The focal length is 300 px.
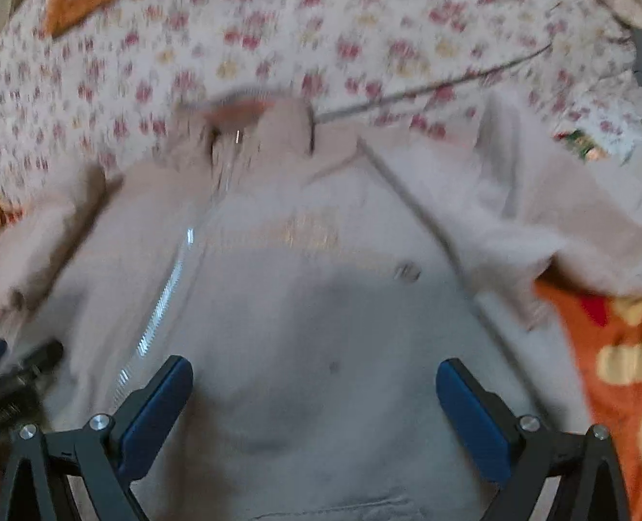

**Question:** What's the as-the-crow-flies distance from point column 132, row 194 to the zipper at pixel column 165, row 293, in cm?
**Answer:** That's roughly 17.6 cm.

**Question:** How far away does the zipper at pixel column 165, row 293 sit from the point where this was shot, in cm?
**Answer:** The zipper at pixel column 165, row 293 sits about 16.6 cm away.

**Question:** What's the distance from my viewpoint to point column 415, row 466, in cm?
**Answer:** Around 8.4 cm.

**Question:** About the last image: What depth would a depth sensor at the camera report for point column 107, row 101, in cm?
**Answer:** It's about 29.2 cm away.

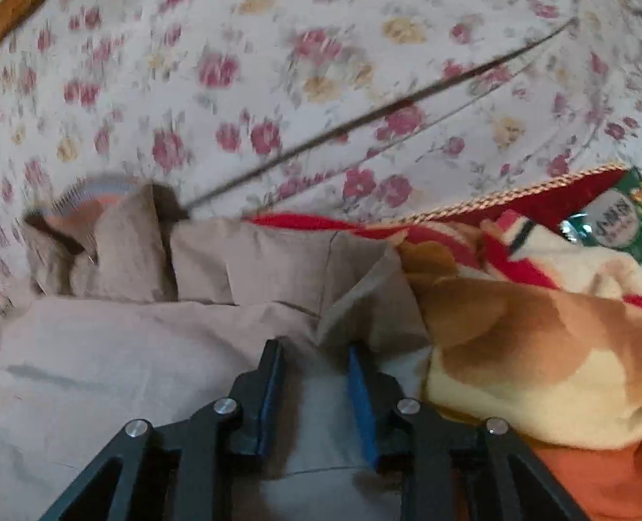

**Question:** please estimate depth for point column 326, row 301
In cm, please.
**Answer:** 12.1 cm from the camera.

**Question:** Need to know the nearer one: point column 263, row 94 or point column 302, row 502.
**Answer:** That would be point column 302, row 502.

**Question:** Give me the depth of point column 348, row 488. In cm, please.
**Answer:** Around 7.2 cm.

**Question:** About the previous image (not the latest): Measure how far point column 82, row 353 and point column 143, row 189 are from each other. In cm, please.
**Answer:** I'd say 19.7 cm.

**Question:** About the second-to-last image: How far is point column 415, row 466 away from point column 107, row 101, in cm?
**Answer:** It comes to 50.0 cm.

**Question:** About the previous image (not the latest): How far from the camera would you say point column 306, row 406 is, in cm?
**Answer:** 11.1 cm or so.

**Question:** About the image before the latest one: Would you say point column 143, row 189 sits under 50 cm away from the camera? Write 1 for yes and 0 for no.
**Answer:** 1

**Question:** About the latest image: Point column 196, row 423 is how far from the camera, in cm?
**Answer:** 6.6 cm from the camera.

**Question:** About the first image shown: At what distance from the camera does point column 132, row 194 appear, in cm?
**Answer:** Estimated at 26.9 cm.

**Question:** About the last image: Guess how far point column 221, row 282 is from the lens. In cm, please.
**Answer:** That's 14.7 cm.

